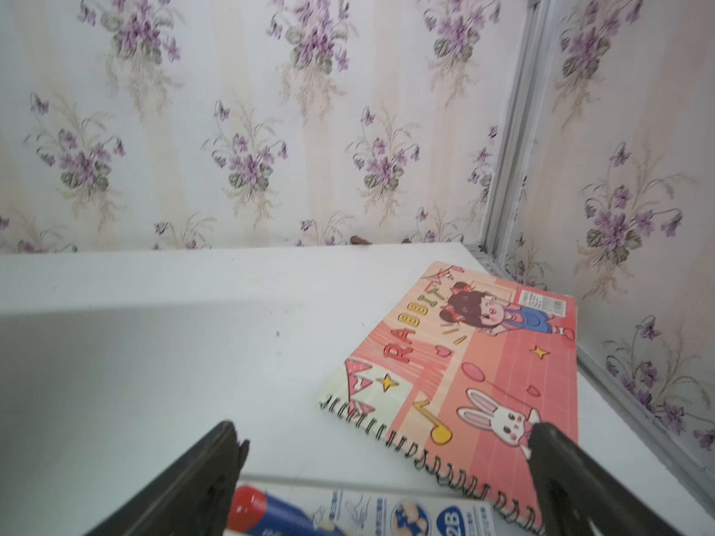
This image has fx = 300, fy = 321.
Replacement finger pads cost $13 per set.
Q: Can you tell how far the spot located at (365,515) is from the camera?
A: Roughly 17.7 centimetres.
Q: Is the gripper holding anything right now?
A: No, it doesn't appear to be holding anything.
Q: For this photo, is the spot at pixel (330,165) or the pink spiral notebook located at (481,371) closer to the camera?
A: The pink spiral notebook located at (481,371).
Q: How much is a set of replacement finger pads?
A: A set costs $13.
Q: Report the point-to-point distance between the pink spiral notebook located at (481,371) and the spot located at (365,515).
A: Roughly 15.2 centimetres.
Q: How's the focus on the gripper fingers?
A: Blurry, out of focus
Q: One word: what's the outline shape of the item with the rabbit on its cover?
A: Rectangular
